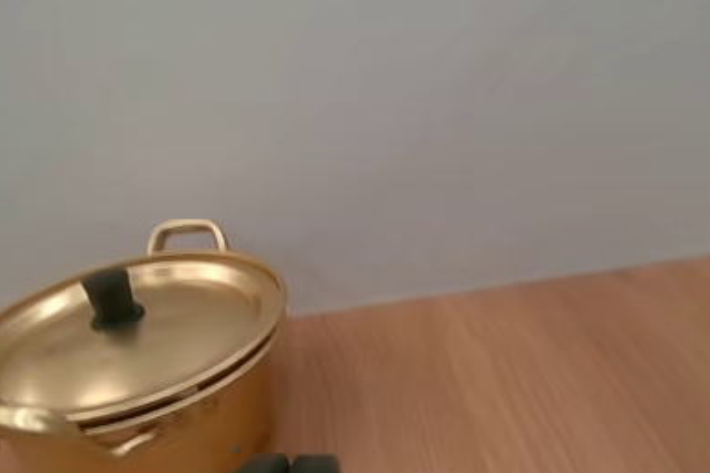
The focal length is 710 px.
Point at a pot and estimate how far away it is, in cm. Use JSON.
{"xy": [123, 389], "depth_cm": 30.5}
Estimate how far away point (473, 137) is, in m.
0.462
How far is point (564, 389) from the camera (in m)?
0.389
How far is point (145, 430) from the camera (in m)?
0.301
